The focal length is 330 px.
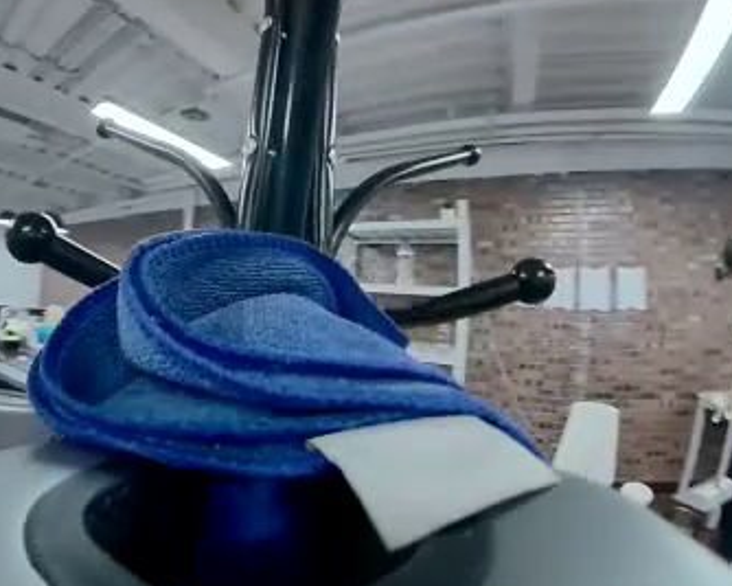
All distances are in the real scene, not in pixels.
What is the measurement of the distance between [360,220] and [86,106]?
8.870 feet

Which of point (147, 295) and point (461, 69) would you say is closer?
point (147, 295)

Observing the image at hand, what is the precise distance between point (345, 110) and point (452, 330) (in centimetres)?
190.9

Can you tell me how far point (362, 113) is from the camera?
2.600 meters

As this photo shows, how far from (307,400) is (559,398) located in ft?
8.732

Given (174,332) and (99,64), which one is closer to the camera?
(174,332)

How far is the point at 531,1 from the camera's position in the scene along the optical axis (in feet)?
3.409

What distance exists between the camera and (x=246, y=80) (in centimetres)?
153.7

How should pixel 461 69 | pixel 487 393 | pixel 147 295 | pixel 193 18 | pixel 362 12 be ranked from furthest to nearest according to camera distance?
1. pixel 487 393
2. pixel 461 69
3. pixel 362 12
4. pixel 193 18
5. pixel 147 295

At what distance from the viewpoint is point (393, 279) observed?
271.8cm

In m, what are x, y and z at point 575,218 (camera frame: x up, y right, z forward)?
(0.485, 1.516, 2.281)

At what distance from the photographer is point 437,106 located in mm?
2483

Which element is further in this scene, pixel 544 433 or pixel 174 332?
pixel 544 433

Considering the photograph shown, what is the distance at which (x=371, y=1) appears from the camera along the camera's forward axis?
1399 millimetres

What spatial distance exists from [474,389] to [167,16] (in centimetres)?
291.8

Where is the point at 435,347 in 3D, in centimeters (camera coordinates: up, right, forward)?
(-34.4, 43.8, 215.5)

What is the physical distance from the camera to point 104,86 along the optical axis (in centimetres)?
175.4

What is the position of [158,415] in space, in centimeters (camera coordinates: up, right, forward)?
(-3.1, -4.8, 6.8)

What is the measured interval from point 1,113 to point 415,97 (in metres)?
3.468

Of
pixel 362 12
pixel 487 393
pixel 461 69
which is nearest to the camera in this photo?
pixel 362 12

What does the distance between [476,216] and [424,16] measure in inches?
56.48

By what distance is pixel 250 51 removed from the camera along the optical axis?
4.919 ft

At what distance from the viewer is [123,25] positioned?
1221mm
